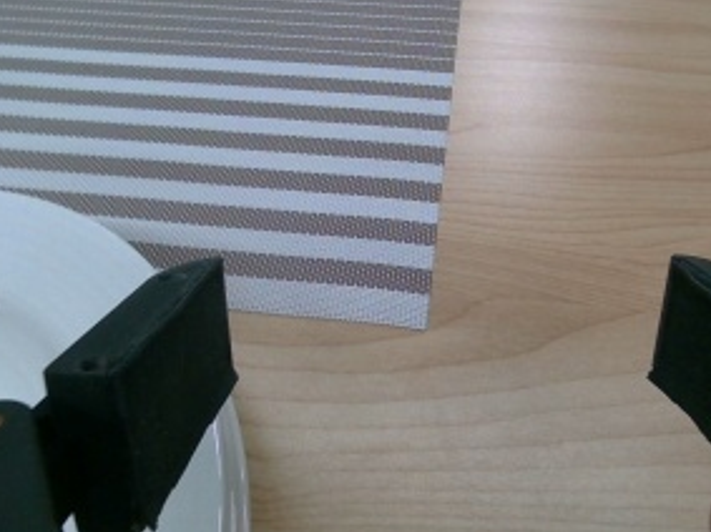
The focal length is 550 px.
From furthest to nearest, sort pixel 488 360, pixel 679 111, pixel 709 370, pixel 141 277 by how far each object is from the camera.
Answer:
pixel 679 111
pixel 488 360
pixel 141 277
pixel 709 370

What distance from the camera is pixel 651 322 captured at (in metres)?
0.189

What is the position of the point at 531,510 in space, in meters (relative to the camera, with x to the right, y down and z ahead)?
(0.052, 0.072, 0.157)

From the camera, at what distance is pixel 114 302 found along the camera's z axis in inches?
5.84

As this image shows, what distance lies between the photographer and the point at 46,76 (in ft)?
0.958

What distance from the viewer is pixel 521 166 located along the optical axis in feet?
0.777

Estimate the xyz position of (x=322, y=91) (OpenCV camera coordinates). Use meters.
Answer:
(-0.016, -0.087, 0.273)

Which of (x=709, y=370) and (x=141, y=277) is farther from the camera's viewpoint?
(x=141, y=277)

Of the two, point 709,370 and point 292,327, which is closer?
point 709,370

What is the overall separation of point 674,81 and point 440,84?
12.1cm

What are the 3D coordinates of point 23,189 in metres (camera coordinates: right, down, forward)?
(-0.141, -0.033, 0.243)

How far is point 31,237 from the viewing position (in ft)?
0.527

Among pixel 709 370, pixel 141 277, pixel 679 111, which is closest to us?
pixel 709 370

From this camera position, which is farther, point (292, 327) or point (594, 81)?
point (594, 81)

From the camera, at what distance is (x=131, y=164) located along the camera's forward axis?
0.250 metres

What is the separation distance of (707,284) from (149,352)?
0.079m

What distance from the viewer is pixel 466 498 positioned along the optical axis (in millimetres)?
161

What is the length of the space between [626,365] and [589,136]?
4.54 inches

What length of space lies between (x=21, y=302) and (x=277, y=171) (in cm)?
11.6

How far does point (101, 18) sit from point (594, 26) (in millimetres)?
283

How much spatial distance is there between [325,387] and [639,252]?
132 mm

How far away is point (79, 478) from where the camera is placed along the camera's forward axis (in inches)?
2.68

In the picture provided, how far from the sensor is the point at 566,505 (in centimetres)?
15.7
